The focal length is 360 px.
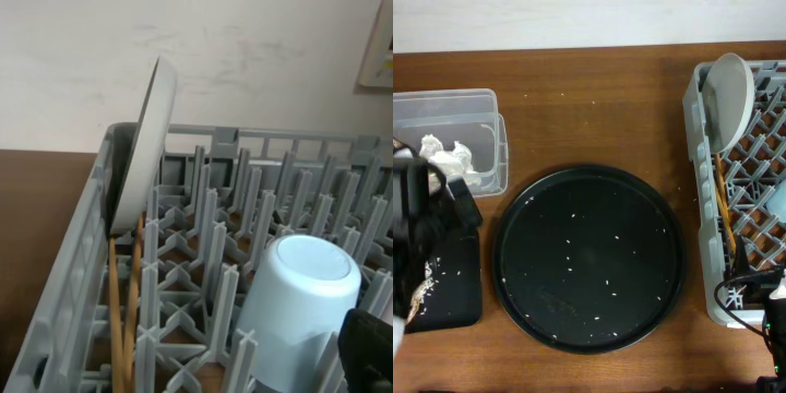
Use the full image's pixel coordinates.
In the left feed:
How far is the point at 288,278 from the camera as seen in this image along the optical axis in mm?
214

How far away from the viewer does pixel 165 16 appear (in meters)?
0.52

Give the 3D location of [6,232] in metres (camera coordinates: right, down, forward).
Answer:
(-0.223, 0.043, 0.394)

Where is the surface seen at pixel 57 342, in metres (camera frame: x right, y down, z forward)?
(-0.077, 0.081, 0.189)

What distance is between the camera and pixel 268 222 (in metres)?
0.35

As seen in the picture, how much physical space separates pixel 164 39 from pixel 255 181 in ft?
0.96

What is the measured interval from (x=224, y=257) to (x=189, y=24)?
0.36 metres

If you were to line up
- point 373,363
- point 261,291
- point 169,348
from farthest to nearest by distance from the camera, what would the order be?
point 169,348 > point 261,291 > point 373,363

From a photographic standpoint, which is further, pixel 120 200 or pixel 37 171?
pixel 37 171

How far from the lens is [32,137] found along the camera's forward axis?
1.922ft

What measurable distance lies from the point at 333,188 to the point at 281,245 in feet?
0.89

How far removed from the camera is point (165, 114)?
28.9 cm

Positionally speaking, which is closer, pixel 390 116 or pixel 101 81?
pixel 101 81

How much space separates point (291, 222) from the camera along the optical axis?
1.397ft

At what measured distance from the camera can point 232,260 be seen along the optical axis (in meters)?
0.39

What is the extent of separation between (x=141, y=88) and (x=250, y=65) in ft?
0.58

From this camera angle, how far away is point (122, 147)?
0.44m
